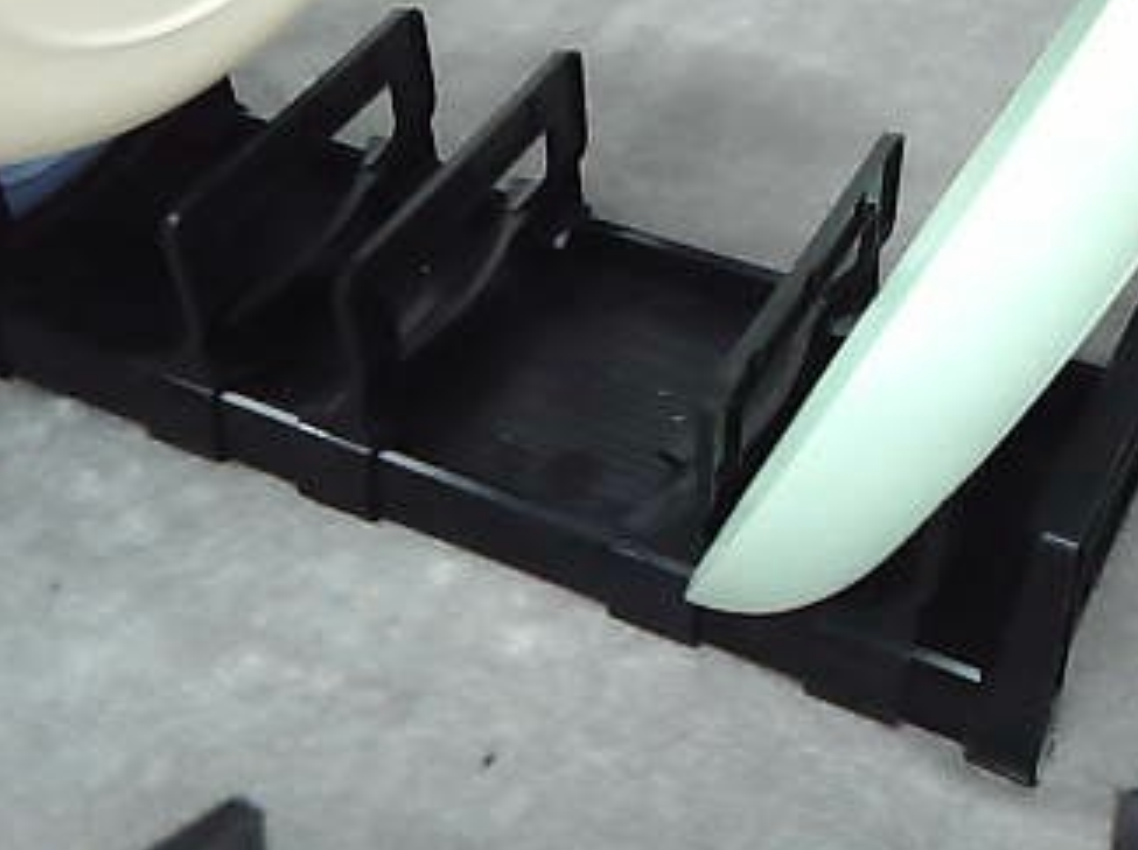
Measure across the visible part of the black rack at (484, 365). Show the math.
True span ≈ 12.8 cm
Opposite edges: (392, 519), (574, 57)
Span in the image = √((574 - 392)² + (519 - 57)²) = 497 px
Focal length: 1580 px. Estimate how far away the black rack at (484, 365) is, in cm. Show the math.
Depth = focal length · true span / span in the image = 1580 · 12.8 / 497 = 40.7 cm
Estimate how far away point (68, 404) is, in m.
0.433
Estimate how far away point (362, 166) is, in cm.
45.4
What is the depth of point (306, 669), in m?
0.369
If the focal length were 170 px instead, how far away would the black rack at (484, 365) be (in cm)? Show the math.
Depth = focal length · true span / span in the image = 170 · 12.8 / 497 = 4.4 cm
